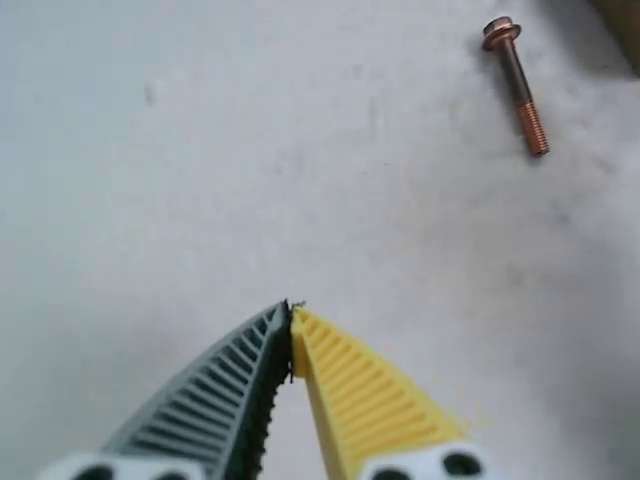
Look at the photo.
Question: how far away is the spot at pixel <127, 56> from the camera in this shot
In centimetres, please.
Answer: about 31.5 cm

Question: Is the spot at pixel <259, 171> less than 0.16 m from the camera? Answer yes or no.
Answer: no

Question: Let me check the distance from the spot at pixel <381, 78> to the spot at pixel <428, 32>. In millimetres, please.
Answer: about 40 mm

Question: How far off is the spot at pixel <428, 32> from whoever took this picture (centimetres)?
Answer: about 26.9 cm

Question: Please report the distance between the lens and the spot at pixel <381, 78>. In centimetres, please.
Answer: about 26.6 cm

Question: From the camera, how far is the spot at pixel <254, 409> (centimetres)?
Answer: about 9.5 cm

